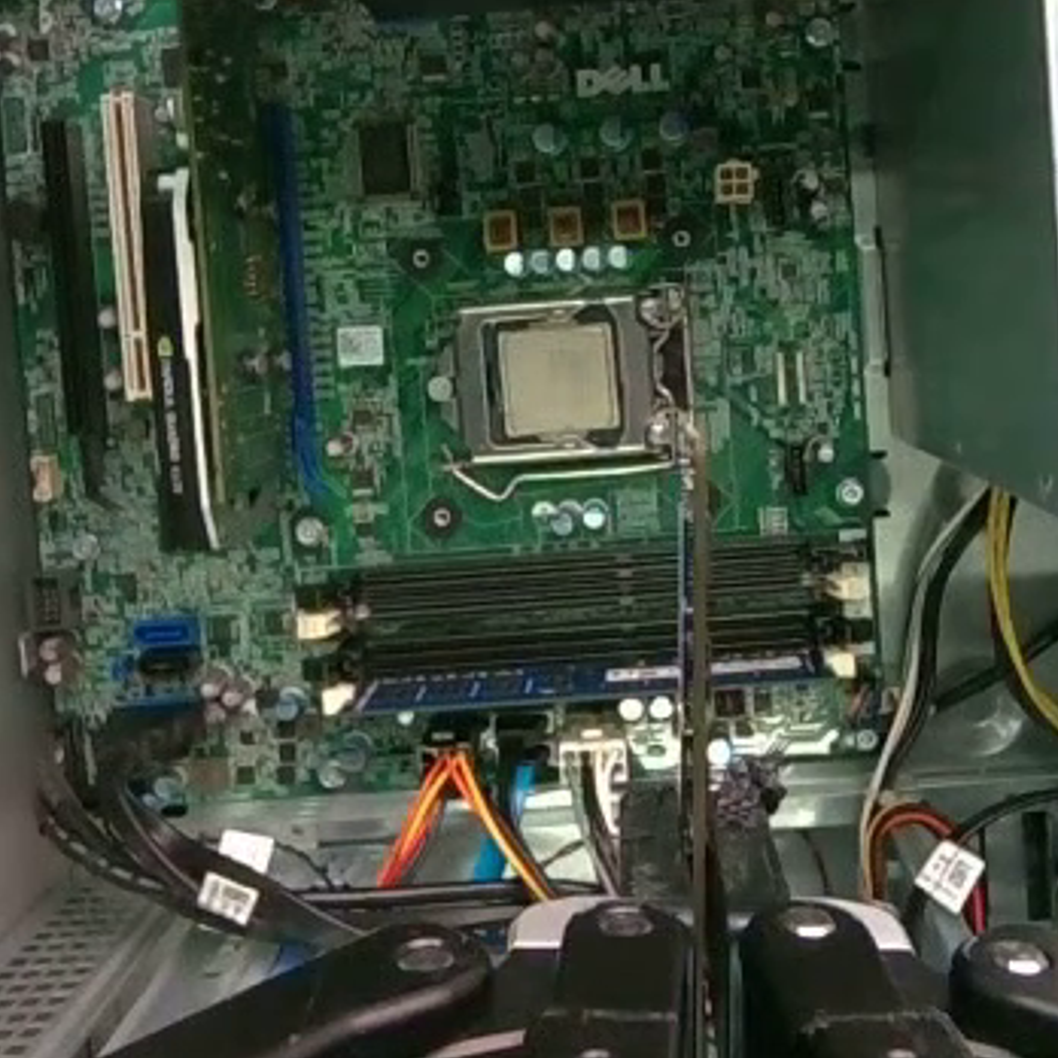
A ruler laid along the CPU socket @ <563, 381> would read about 0.066 meters.
